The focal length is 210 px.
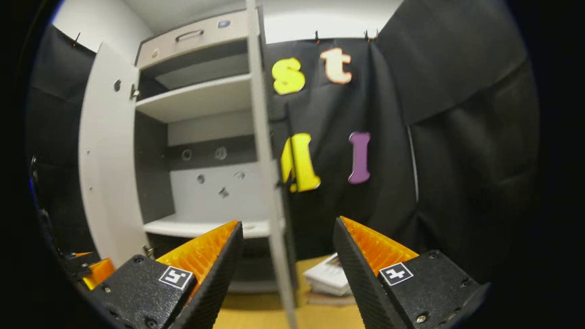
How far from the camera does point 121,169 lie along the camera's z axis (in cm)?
47.1

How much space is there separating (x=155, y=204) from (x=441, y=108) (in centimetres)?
133.6

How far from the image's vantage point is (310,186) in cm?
99.5

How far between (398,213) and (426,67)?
0.906 metres

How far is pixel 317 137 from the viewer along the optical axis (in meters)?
1.009

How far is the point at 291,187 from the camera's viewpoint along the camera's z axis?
99.0cm

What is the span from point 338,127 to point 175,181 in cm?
84.2

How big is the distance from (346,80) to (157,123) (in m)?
1.013

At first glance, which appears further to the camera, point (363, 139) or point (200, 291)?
point (363, 139)

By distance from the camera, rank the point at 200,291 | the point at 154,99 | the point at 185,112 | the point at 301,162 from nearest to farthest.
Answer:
the point at 200,291, the point at 154,99, the point at 185,112, the point at 301,162

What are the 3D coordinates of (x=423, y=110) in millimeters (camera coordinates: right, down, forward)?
(686, -301, 850)

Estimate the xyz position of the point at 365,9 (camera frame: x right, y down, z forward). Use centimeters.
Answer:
(65.1, -144.6, 109.7)

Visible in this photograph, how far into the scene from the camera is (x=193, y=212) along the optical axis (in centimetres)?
77.1

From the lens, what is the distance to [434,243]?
0.812 meters

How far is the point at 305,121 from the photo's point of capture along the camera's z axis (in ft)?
3.342

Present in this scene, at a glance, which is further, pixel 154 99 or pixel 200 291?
pixel 154 99

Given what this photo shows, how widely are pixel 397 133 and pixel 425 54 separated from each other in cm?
54.3

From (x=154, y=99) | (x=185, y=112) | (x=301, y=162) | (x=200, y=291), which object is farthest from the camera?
(x=301, y=162)

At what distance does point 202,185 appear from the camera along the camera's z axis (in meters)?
0.778

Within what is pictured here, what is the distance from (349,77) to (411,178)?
750mm

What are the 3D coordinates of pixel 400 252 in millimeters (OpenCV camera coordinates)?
(63, 59, 93)

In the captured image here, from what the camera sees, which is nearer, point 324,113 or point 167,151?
point 167,151

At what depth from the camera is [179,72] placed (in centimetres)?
63.9
